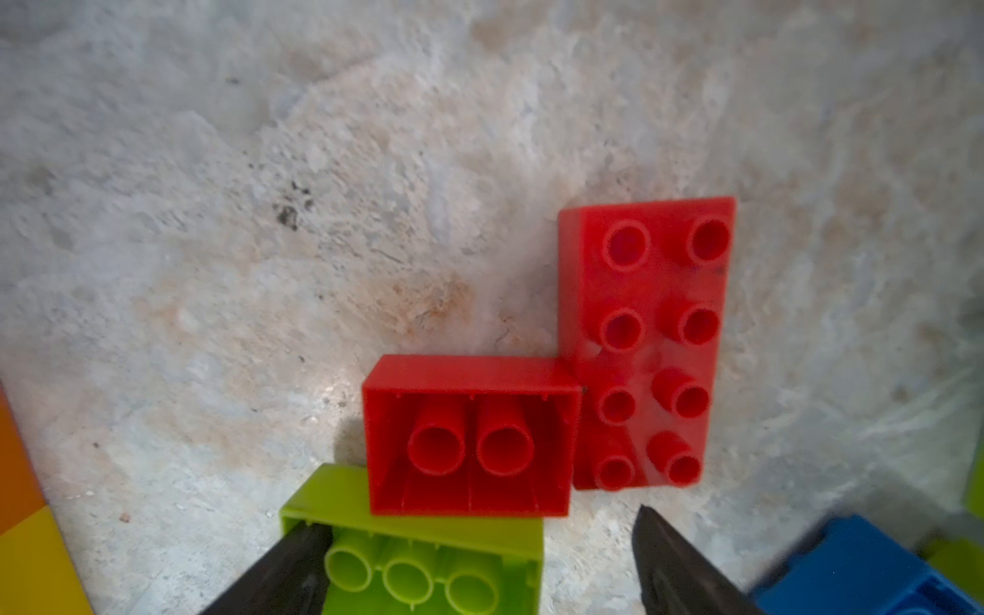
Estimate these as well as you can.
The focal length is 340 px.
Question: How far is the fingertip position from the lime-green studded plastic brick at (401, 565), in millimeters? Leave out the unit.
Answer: 23

